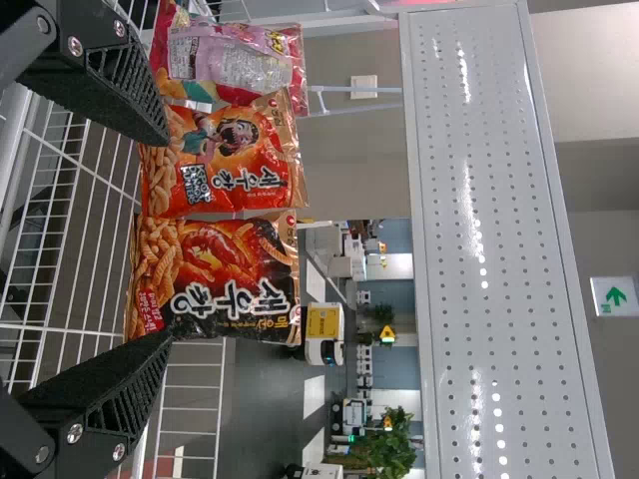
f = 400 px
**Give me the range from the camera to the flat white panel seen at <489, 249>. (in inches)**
19.3 inches

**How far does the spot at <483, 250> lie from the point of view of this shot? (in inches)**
19.4 inches

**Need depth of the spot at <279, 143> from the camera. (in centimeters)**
53.0 centimeters

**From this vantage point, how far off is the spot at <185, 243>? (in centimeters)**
47.5 centimeters

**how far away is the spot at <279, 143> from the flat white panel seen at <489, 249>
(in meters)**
0.306 meters

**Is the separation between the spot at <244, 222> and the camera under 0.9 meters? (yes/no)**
Yes

